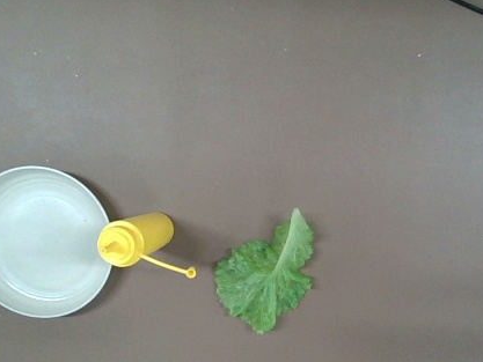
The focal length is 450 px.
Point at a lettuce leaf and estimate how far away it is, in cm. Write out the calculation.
Location: (268, 274)
Opposite edges: (224, 307), (313, 249)
Size in the image = sqrt((313 - 224)^2 + (307 - 249)^2) = 106 px
Actual size: about 14.1 cm
Depth = focal length * actual size / size in the image = 450 * 14.1 / 106 = 59.9 cm
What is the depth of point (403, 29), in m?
0.553
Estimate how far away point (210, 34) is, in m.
0.558
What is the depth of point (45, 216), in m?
0.589
